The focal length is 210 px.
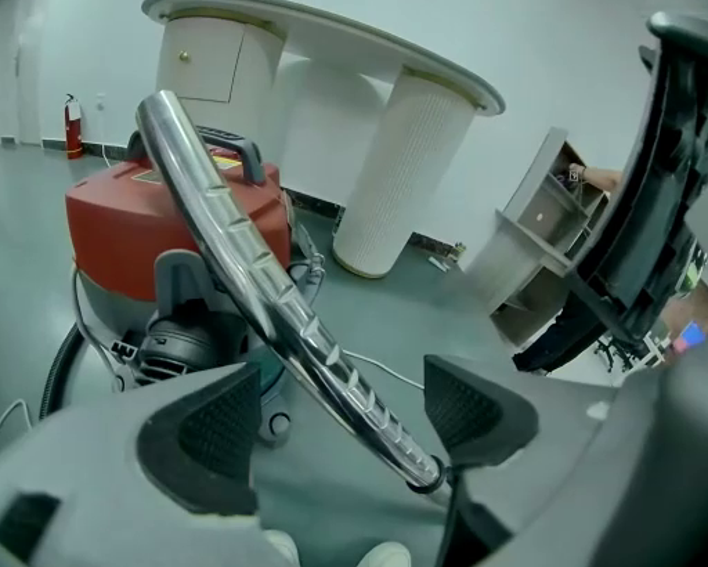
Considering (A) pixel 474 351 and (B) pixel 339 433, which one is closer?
(B) pixel 339 433

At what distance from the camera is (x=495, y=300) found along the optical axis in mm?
1113

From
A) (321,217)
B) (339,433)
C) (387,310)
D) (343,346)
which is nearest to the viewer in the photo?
(339,433)

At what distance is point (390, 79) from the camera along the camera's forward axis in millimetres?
610

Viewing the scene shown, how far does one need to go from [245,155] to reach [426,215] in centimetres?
118.6

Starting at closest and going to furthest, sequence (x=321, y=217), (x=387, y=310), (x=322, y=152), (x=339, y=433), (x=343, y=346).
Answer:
1. (x=339, y=433)
2. (x=343, y=346)
3. (x=387, y=310)
4. (x=322, y=152)
5. (x=321, y=217)

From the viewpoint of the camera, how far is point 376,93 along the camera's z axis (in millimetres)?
735

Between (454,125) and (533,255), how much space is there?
811mm

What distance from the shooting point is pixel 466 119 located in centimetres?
47.6

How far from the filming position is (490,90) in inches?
13.85

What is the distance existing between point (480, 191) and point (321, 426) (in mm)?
1338

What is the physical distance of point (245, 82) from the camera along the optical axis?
38.9cm

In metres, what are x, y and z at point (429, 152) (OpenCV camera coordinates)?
(0.234, -0.388, 0.541)

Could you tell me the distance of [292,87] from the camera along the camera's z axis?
70.2 cm

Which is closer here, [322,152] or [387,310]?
[387,310]

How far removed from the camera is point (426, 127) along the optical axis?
0.492 metres

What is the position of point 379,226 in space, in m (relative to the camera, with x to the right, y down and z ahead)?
(0.093, -0.203, 0.718)

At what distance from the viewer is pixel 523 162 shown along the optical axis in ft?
3.023

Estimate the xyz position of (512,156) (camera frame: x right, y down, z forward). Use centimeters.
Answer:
(92.4, -69.2, 90.9)

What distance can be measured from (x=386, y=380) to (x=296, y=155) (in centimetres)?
107.4

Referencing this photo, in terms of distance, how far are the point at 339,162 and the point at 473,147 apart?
0.730 m

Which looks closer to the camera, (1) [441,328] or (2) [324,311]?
(2) [324,311]

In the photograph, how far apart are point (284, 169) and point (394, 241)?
72.5 centimetres
